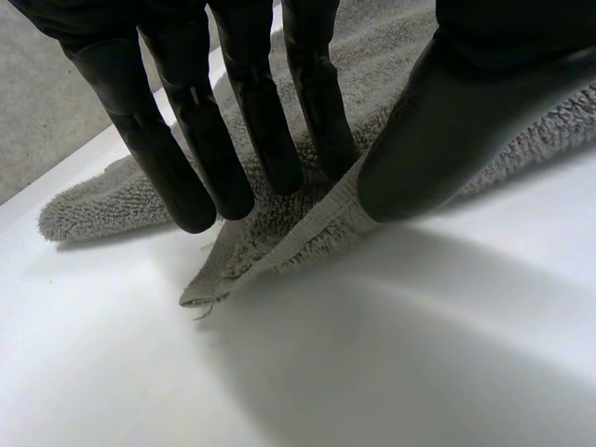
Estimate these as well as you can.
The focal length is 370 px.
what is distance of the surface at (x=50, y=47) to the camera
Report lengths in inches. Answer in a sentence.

Along the camera's viewing axis, the surface at (x=50, y=47) is 20 inches out.

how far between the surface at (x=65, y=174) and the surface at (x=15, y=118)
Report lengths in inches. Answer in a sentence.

From the surface at (x=65, y=174) to the surface at (x=15, y=118) it is 5 inches.

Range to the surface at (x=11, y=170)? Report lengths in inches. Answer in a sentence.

From the viewpoint of this photo, the surface at (x=11, y=170) is 20 inches away.

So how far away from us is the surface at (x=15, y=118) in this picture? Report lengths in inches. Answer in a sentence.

The depth of the surface at (x=15, y=118) is 20 inches.

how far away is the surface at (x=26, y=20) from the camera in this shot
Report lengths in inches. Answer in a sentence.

In this image, the depth of the surface at (x=26, y=20) is roughly 19 inches.

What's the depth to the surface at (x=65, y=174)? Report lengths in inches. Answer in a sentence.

Measured from the camera, the surface at (x=65, y=174) is 18 inches away.

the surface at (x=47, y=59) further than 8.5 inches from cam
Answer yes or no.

yes

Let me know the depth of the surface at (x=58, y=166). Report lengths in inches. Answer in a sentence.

From where the picture was taken, the surface at (x=58, y=166) is about 21 inches away.

